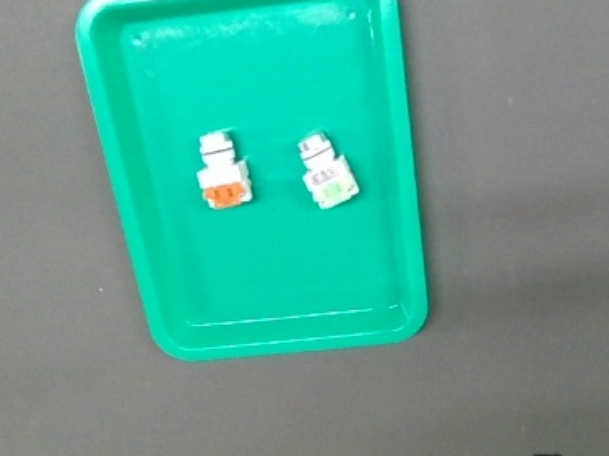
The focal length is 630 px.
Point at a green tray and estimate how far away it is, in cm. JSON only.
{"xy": [281, 57], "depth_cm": 53.9}
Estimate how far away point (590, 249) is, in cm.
59.0
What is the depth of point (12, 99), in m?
0.555
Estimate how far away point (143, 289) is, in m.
0.585
